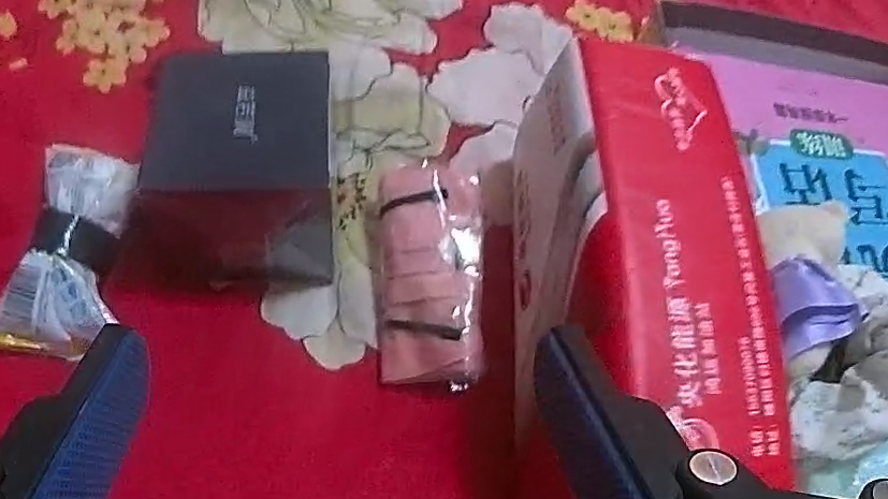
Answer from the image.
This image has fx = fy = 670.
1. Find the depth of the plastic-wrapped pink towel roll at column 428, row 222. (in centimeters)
~27.0 centimeters
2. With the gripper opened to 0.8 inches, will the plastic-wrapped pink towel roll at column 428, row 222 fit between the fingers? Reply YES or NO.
NO
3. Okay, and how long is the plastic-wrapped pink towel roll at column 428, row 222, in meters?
~0.091 meters
